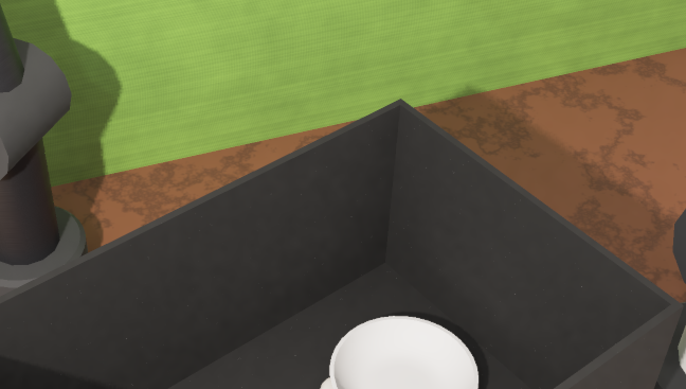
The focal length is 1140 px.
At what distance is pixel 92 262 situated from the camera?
718mm

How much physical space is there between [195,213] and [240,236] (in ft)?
0.187

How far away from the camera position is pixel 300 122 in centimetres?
107.7

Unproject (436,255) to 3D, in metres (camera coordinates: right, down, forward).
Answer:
(0.073, 0.048, 0.891)

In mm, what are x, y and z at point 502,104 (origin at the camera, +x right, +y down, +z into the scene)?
(157, -89, 1130)

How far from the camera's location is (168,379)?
0.844 metres

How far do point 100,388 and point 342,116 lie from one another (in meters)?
0.402

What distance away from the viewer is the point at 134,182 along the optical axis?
102.2 cm

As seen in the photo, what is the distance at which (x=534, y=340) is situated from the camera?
2.746ft

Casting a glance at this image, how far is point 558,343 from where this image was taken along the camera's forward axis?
81.5 centimetres

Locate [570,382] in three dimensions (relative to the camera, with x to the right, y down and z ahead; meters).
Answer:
(0.130, 0.108, 0.659)

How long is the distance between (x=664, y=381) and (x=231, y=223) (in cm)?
33.5

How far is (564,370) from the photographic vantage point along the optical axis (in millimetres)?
823

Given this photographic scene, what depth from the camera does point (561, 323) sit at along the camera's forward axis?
0.803 m

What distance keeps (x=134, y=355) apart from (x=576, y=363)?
12.25 inches

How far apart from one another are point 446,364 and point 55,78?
1.183 ft

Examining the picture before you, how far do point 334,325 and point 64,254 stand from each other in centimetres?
22.3

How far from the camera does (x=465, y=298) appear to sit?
885 millimetres
